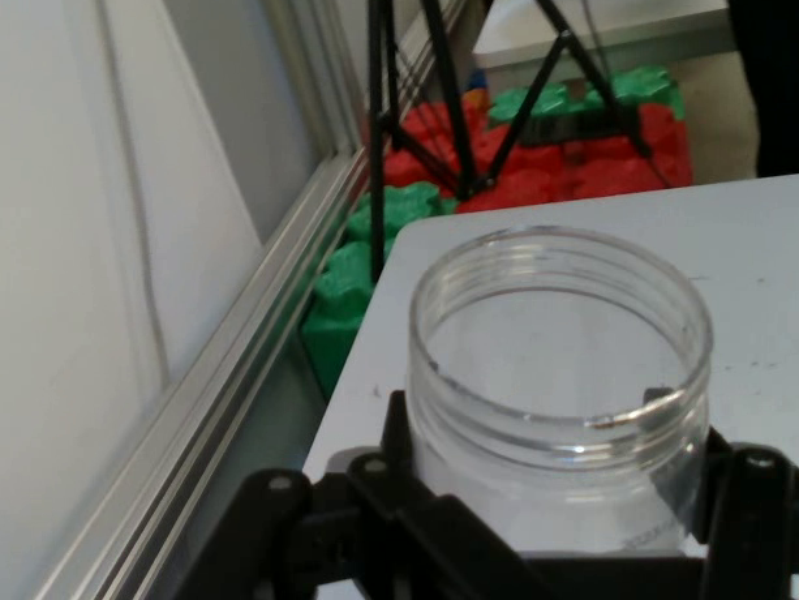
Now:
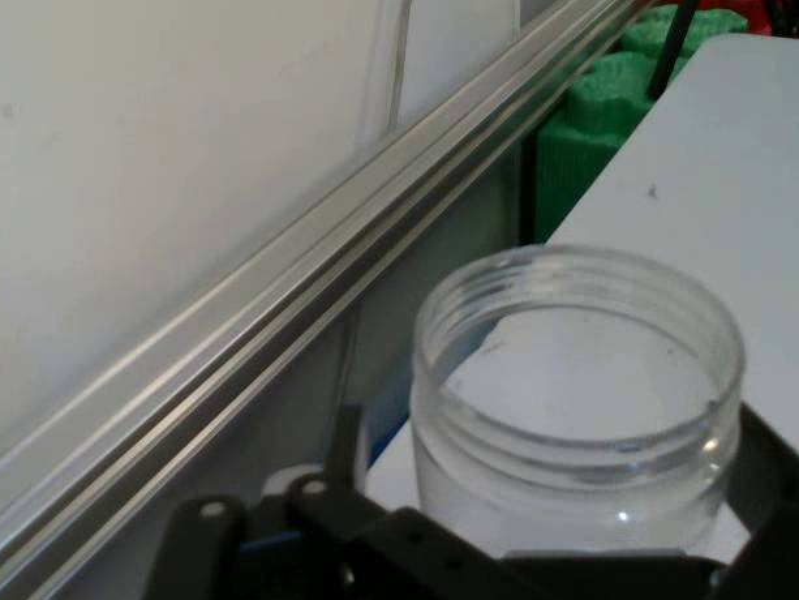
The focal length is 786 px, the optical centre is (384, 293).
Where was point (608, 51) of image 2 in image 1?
[338, 245]
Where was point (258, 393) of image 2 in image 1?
out of view
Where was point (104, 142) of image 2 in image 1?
out of view
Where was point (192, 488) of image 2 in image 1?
out of view
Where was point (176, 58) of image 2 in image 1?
out of view
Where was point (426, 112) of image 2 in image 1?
[195, 357]
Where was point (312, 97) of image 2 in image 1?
[86, 389]
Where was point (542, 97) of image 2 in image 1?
[293, 304]
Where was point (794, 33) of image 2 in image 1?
[470, 195]
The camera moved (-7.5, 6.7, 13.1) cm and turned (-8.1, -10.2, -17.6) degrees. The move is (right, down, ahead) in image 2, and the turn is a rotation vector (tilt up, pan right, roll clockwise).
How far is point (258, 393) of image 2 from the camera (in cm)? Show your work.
Match in image 1: out of view, so can't triangulate
Estimated depth ≈ 46.9 cm
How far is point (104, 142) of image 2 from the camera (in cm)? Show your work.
Match in image 1: out of view, so can't triangulate
Estimated depth ≈ 43.3 cm
